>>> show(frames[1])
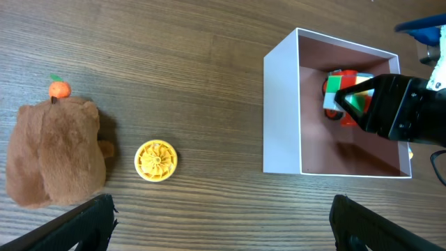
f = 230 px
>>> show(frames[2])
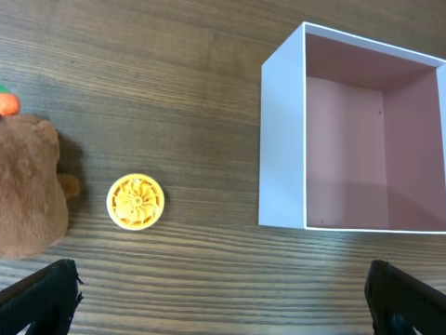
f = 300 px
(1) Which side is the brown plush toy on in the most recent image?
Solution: left
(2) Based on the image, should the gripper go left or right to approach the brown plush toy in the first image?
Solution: left
